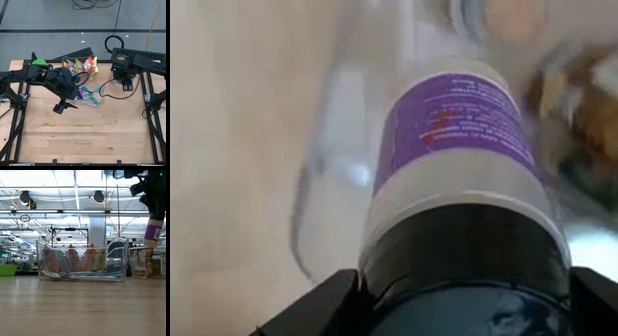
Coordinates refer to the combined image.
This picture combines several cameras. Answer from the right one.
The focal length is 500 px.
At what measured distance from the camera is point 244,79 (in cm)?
26.9

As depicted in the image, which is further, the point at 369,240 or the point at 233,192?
the point at 233,192

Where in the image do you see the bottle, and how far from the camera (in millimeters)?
(455, 131), 117 millimeters

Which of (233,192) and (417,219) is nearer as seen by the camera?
(417,219)

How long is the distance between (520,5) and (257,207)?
0.600ft

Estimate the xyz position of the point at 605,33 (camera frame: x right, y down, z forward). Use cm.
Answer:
(12.8, -8.1, 30.1)

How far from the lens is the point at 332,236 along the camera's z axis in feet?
1.027

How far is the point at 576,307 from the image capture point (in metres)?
0.091

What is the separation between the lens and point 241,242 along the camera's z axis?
301mm

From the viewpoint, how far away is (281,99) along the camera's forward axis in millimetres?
277

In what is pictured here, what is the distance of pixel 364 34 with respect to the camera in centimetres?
27.4

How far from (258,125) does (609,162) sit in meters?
0.183

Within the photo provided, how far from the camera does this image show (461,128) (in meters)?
0.117

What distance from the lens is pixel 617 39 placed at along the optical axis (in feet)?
0.995

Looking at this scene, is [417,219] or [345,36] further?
[345,36]

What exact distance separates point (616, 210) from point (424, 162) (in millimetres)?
147

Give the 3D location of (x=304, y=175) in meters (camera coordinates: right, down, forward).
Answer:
(-0.052, 0.005, 0.295)

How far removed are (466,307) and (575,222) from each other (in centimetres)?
15.4
